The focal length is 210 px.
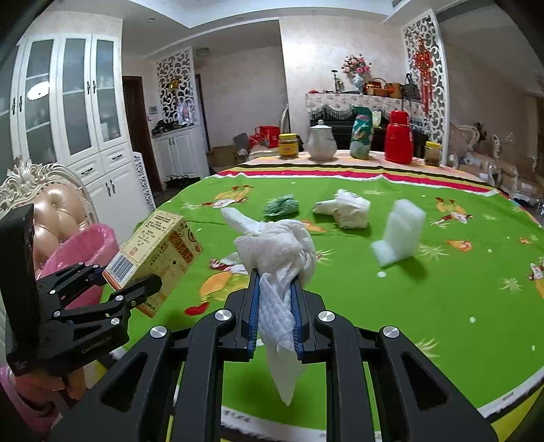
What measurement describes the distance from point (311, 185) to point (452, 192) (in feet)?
1.539

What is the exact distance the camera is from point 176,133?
2.890 meters

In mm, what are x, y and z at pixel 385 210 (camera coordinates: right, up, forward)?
(249, 31, 419)

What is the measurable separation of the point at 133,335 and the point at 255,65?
426.8cm

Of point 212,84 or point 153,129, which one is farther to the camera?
point 212,84

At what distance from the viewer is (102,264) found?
0.306m

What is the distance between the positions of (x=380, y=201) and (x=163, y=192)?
3429mm

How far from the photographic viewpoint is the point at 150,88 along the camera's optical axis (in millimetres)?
2599

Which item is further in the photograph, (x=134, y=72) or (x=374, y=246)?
(x=134, y=72)

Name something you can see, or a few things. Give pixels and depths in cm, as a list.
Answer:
- red thermos (398, 138): 72.4 cm
- crumpled paper carton (350, 209): 35.7 cm
- crumpled white paper towel (279, 252): 11.0 cm
- white teapot (321, 139): 77.9 cm
- green bag (361, 134): 78.2 cm
- green wrapper (281, 206): 42.6 cm

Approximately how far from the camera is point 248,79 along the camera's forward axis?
3263 millimetres

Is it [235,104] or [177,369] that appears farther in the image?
[235,104]

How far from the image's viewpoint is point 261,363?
0.172 m

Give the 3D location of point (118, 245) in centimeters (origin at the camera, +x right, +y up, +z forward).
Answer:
(-140.8, -18.8, 151.8)

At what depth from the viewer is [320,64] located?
7.040 feet

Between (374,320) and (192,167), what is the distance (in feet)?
11.405

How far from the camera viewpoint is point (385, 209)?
0.423 metres

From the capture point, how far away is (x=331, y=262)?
30.0 cm
